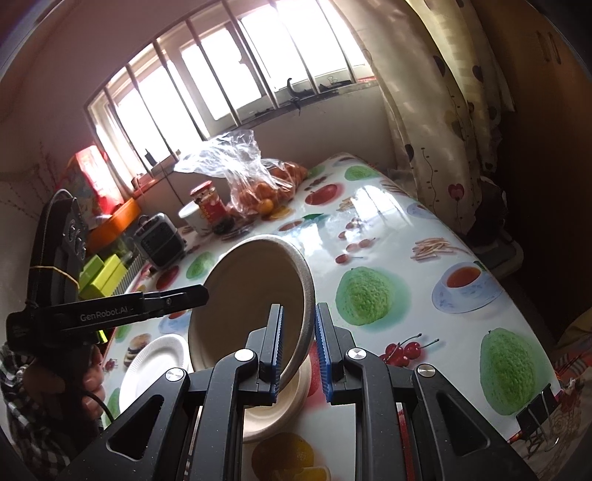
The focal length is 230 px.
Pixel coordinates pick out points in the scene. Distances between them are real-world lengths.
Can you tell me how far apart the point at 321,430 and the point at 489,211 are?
67.7cm

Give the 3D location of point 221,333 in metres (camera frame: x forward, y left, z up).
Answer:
(0.182, 0.065, -0.072)

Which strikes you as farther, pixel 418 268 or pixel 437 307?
pixel 418 268

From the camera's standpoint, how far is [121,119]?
586 millimetres

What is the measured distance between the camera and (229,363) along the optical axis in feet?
0.235

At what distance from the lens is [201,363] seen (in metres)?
0.156

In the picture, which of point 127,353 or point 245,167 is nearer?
point 127,353

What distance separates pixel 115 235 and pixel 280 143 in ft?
2.289

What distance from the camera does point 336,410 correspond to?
17.3 cm

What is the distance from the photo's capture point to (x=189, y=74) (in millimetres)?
581

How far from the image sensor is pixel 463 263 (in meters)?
0.222

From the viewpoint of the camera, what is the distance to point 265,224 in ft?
1.686

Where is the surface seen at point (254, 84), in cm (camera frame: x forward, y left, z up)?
(66.0, 15.0, 60.6)

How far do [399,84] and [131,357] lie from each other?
82.8 cm

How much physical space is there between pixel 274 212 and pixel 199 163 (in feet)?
0.848

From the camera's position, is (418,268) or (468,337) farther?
(418,268)

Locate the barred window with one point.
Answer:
[222,85]

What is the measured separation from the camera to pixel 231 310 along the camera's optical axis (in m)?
0.192
